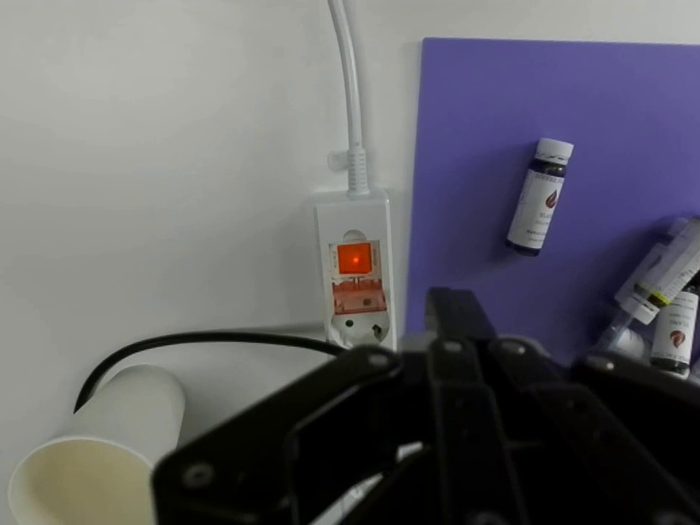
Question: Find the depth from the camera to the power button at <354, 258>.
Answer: ~34.9 centimetres.

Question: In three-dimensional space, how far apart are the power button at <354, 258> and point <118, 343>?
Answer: ~19.3 centimetres.

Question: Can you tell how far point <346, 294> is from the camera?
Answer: ~35.7 centimetres.

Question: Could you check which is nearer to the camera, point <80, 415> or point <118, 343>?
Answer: Point <80, 415>.

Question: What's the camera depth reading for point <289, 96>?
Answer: ~35.1 centimetres.

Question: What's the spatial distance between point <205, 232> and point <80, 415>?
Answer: ~14.1 centimetres.

